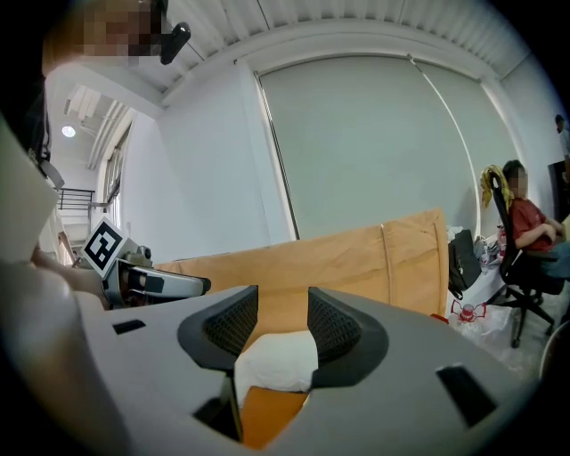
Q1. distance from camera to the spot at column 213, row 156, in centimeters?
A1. 77.7 cm

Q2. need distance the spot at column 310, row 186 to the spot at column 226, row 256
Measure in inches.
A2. 24.9 in

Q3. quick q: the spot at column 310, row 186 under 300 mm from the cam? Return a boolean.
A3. false

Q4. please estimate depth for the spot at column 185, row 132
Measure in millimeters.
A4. 847 mm

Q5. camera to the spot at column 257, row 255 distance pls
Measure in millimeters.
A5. 654 mm

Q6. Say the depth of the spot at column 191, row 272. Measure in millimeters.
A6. 759 mm

